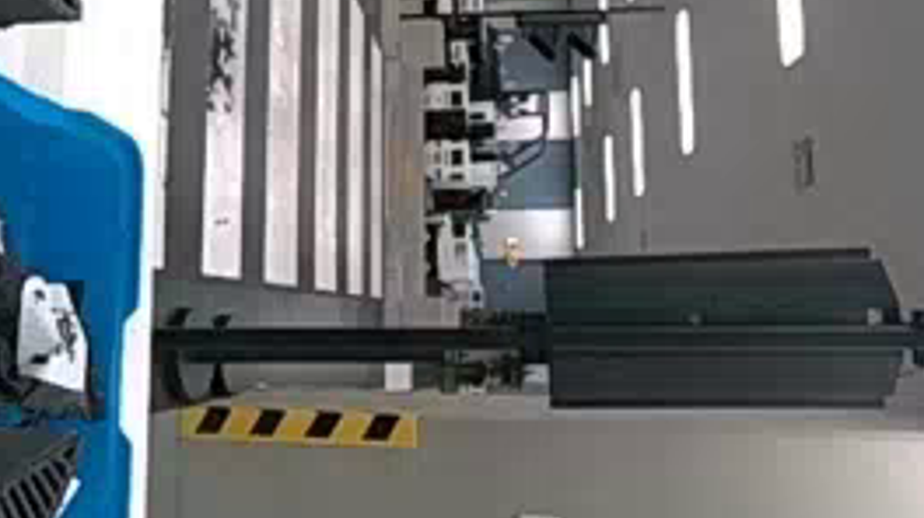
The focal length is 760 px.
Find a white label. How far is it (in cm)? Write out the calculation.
Location: (50, 334)
Opposite edges: (52, 285), (52, 383)
Apparent size = 383 − 285 = 98 px
Real size ≈ 5.3 cm
Depth = focal length × real size ÷ apparent size = 760 × 5.3 ÷ 98 = 41.1 cm
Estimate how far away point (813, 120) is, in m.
4.022
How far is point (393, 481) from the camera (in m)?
2.385
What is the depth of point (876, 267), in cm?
161.4
